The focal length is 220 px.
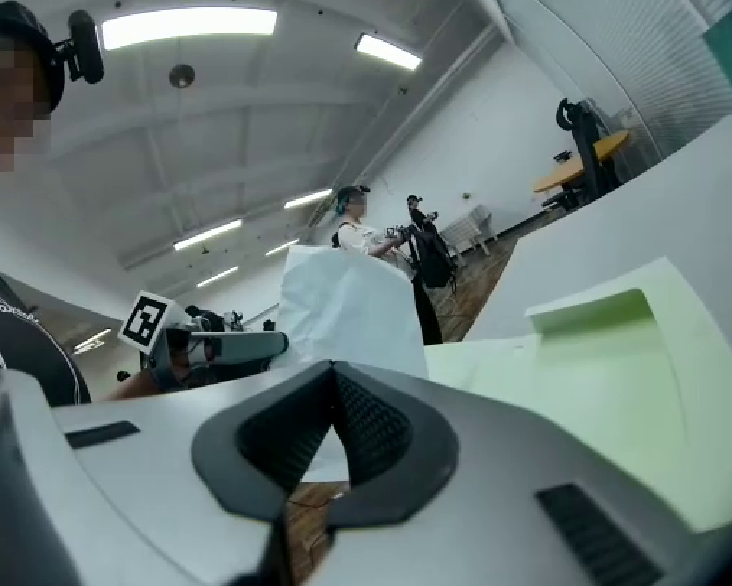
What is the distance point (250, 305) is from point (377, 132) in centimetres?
569.2

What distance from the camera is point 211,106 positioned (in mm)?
1849

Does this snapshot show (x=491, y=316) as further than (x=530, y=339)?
Yes

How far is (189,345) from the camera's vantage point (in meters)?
0.195

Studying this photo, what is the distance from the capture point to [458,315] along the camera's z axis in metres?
2.568

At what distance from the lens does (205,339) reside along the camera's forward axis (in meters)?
0.206

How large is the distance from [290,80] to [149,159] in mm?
2478

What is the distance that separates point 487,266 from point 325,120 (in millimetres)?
4078

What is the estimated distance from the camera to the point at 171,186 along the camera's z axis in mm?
2596

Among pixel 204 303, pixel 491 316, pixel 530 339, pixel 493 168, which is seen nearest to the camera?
pixel 530 339

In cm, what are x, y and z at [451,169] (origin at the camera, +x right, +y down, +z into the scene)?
(182.1, -247.3, 395.0)

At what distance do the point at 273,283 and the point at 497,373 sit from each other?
21.583 ft

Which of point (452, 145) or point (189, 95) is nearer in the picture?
point (189, 95)

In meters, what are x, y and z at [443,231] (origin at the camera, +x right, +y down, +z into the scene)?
(1.637, -1.233, 4.322)

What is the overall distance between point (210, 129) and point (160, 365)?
3813 mm

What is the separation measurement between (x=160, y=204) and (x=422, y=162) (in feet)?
17.794

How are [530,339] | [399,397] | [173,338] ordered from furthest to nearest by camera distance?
[530,339] → [173,338] → [399,397]

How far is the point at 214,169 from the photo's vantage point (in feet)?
9.716

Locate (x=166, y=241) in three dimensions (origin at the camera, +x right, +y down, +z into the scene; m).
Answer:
(-4.441, -1.013, 3.618)

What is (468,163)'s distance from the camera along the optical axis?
366.0 centimetres

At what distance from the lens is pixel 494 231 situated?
158.53 inches

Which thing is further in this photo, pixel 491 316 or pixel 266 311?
pixel 266 311

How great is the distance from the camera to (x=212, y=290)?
220.84 inches
